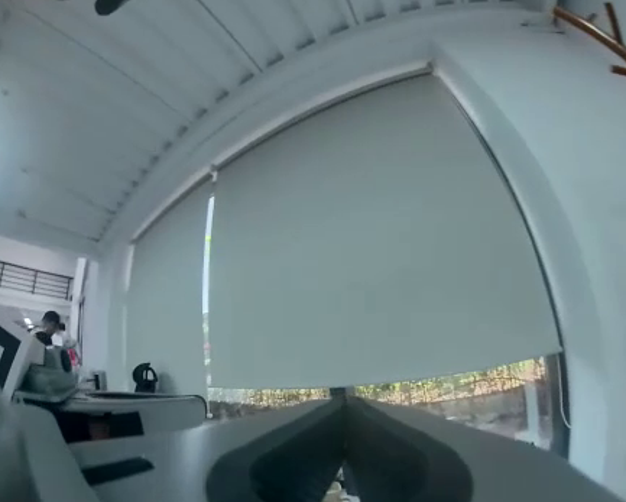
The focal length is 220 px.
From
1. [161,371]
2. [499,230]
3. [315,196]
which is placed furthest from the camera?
[161,371]

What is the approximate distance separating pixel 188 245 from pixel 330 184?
1.185 meters

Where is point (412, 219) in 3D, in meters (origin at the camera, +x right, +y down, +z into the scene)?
(0.397, -0.139, 0.835)

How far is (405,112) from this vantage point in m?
1.051

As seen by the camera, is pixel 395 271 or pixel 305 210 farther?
pixel 305 210

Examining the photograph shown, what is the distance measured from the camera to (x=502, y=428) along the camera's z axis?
1.627 ft

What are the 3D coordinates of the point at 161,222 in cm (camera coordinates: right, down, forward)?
(-152.9, -33.3, 207.3)

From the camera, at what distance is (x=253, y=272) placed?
3.819 ft

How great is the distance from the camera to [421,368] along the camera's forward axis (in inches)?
24.63

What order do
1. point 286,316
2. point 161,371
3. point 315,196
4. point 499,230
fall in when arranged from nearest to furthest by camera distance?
point 499,230
point 286,316
point 315,196
point 161,371

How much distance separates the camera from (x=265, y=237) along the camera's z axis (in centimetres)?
120.2

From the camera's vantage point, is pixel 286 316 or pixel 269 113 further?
pixel 269 113

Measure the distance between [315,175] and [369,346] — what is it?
2.918ft

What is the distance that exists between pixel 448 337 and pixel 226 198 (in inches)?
61.20

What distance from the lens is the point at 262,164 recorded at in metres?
1.450

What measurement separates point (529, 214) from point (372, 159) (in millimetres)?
730

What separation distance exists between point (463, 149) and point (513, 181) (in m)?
0.272

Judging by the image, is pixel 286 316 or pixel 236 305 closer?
pixel 286 316

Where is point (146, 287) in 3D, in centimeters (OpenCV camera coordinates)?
(-159.3, 28.0, 186.5)

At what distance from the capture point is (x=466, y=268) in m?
0.669

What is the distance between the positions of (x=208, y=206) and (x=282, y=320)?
1127 mm

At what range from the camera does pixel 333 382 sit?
763 millimetres

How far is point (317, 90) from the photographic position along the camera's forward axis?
4.350 feet
